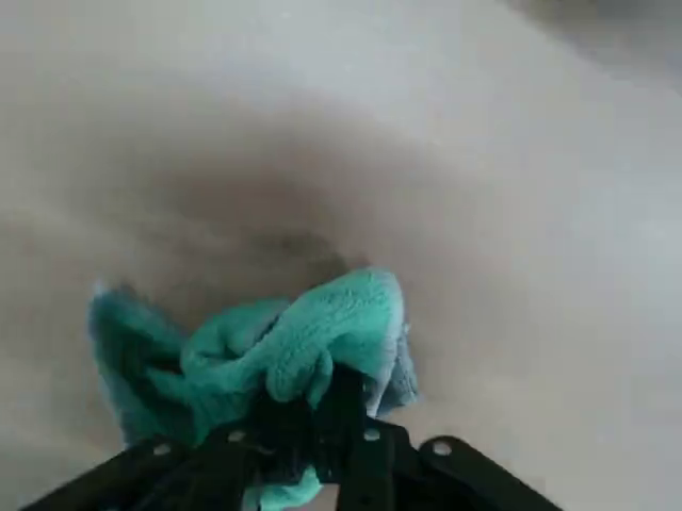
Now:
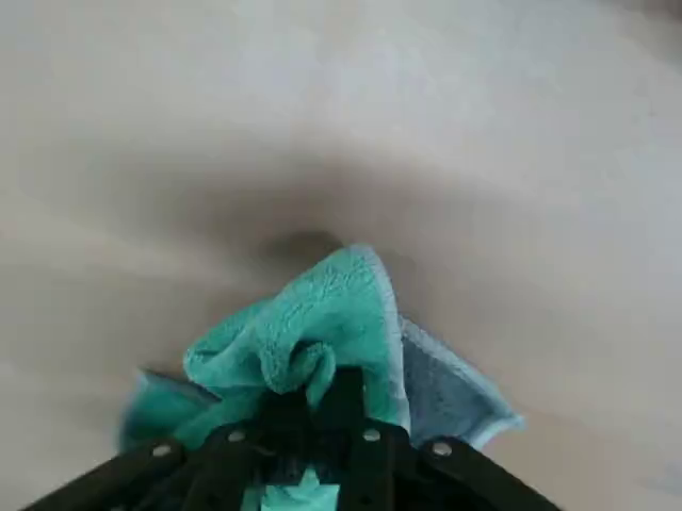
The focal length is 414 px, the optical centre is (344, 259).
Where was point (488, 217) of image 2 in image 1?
[294, 139]
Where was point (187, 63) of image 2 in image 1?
out of view
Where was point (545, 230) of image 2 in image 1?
[357, 164]
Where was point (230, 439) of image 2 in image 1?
on the gripper
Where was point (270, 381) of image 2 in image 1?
moved
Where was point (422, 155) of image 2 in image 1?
[218, 53]
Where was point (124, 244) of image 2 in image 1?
out of view
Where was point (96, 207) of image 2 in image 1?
out of view
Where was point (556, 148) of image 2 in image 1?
[372, 71]
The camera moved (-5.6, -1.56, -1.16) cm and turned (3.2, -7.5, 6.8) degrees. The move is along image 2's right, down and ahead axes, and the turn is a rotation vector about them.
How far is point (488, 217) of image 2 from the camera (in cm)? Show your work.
Match in image 1: (294, 139)
Lens distortion: small
Corrected for the turn = (294, 139) rotated by (-3.2, 7.5, -6.8) degrees = (336, 168)
Parallax in x = 336 - 488 = -152 px
Pixels from centre = 336 - 344 = -8 px
Depth = (focal length * move right - pixels from centre * move ahead) / parallax = (414 * (-5.6) - (-8) * (-1.16)) / (-152) = (-2318.4 - 9.28) / (-152) = -2327.68 / (-152) = 15.3 cm
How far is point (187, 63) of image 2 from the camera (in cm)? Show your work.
Match in image 1: out of view, so can't triangulate
Depth: about 13.4 cm
